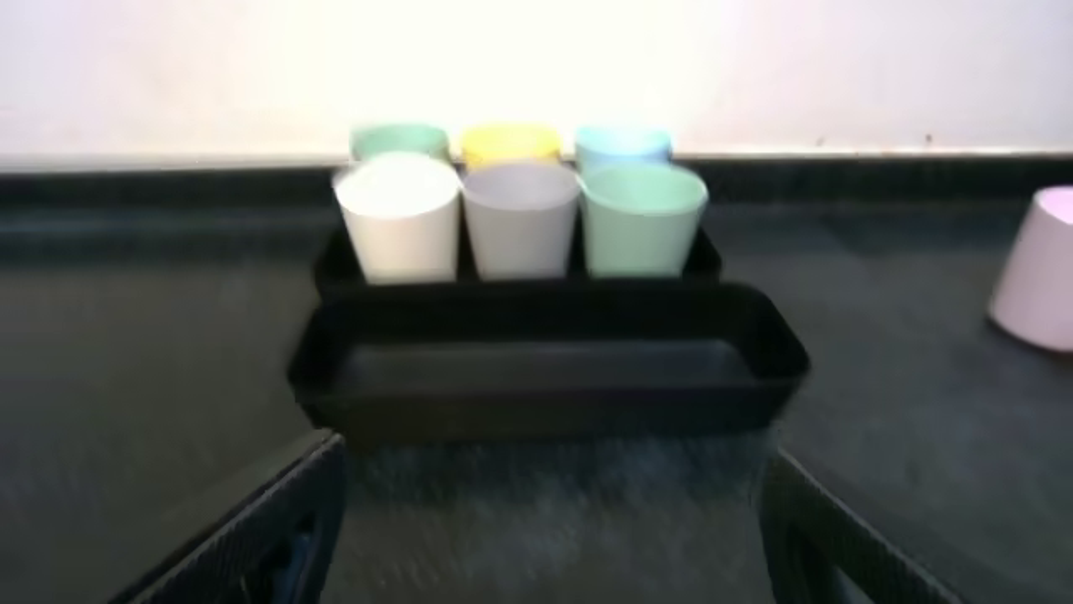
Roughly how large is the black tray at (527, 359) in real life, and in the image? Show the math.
Actual size ≈ 28.6 cm
Endpoints: (288, 369), (804, 351)
Apparent size = √((804 - 288)² + (369 - 351)²) = 516 px
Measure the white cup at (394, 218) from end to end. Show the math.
Actual size ≈ 7.2 cm
Endpoints: (344, 218), (458, 218)
Apparent size = 458 - 344 = 114 px
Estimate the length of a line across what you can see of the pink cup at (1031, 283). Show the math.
Actual size ≈ 9.6 cm
Endpoints: (1031, 203), (1031, 343)
Apparent size = 343 - 203 = 140 px
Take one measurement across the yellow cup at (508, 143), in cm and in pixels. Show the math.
Actual size ≈ 8.5 cm
Endpoints: (461, 148), (558, 138)
Apparent size = √((558 - 461)² + (148 - 138)²) = 98 px
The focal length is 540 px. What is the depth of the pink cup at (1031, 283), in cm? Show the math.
Distance from the camera = focal length · actual size / apparent size = 540 · 9.6 / 140 = 37.0 cm
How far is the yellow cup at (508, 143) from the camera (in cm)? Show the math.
Distance from the camera = focal length · actual size / apparent size = 540 · 8.5 / 98 = 46.8 cm
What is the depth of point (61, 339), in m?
0.376
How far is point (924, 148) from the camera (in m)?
0.589
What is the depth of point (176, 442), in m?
0.303
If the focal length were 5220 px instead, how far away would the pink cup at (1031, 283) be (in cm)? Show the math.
Distance from the camera = focal length · actual size / apparent size = 5220 · 9.6 / 140 = 357.9 cm
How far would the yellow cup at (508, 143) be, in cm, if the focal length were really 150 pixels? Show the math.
Distance from the camera = focal length · actual size / apparent size = 150 · 8.5 / 98 = 13.0 cm
